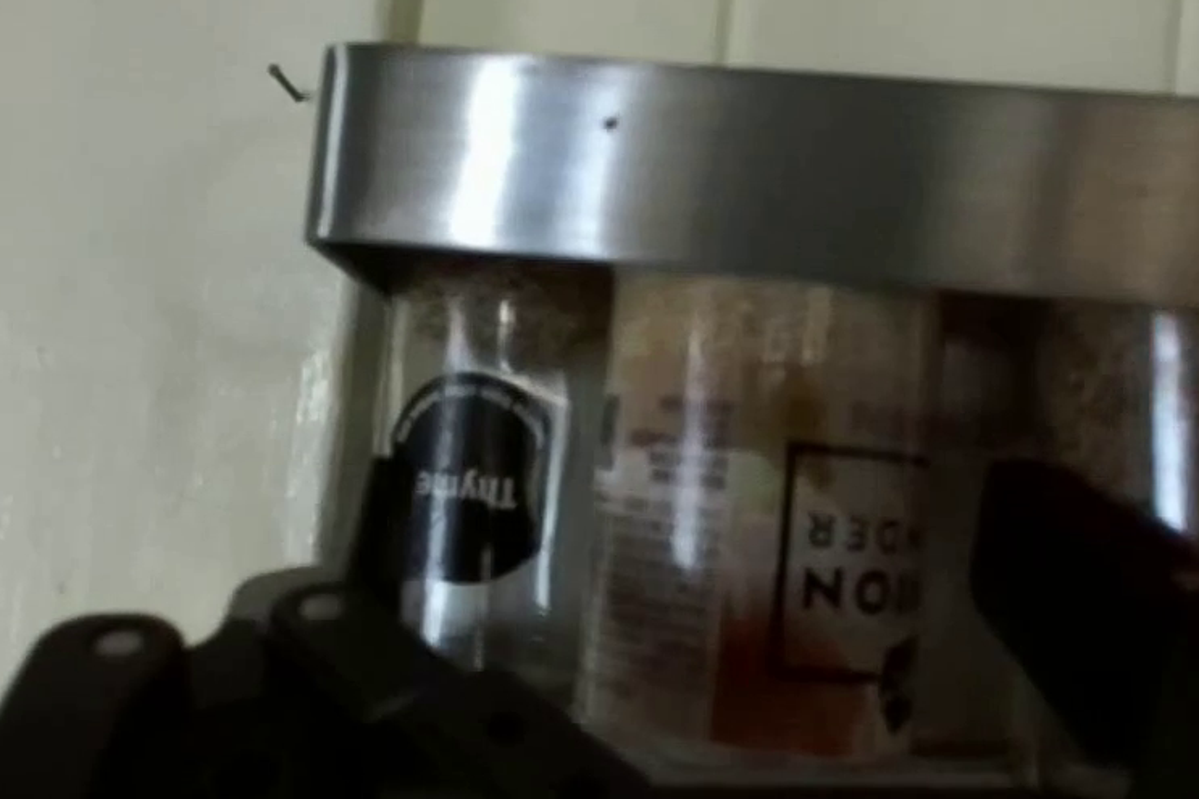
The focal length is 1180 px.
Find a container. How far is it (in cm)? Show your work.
Pixel: (747, 654)
Opposite edges: (741, 750), (775, 283)
Size in the image = sqrt((775 - 741)^2 + (750 - 283)^2) = 468 px
True size: about 5.6 cm
Depth = focal length * true size / size in the image = 1180 * 5.6 / 468 = 14.1 cm
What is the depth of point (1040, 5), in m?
0.22
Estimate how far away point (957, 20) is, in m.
0.22
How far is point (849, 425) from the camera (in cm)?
14.3
